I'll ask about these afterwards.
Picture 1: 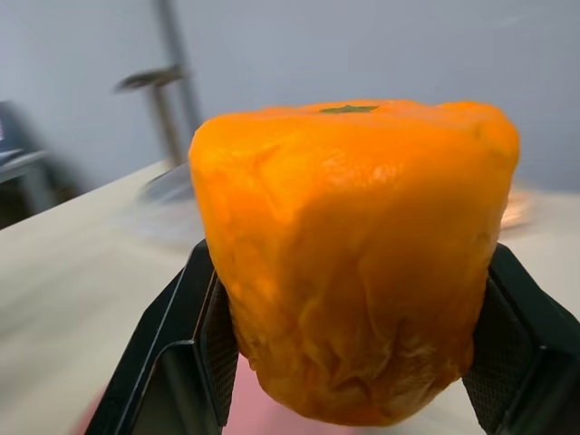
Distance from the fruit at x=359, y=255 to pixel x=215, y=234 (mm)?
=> 24
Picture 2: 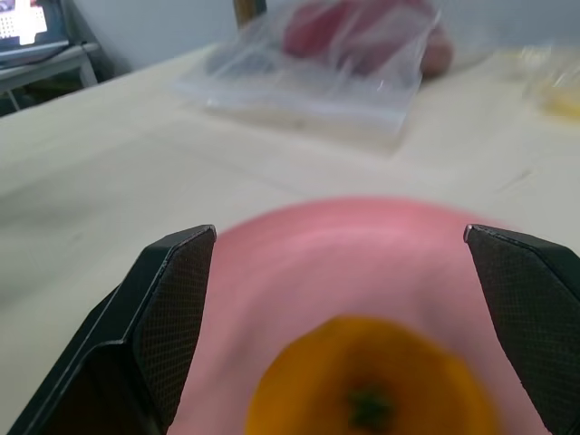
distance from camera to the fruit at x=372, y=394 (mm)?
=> 118
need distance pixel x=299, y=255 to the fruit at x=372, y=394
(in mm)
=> 99
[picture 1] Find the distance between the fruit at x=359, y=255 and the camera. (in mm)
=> 53
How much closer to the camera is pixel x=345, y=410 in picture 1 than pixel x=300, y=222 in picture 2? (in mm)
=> 154
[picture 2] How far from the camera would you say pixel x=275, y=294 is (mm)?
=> 190
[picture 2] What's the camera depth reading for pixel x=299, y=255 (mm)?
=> 207
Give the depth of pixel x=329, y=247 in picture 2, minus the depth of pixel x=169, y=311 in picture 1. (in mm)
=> 146
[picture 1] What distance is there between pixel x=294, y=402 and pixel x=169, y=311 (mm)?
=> 30
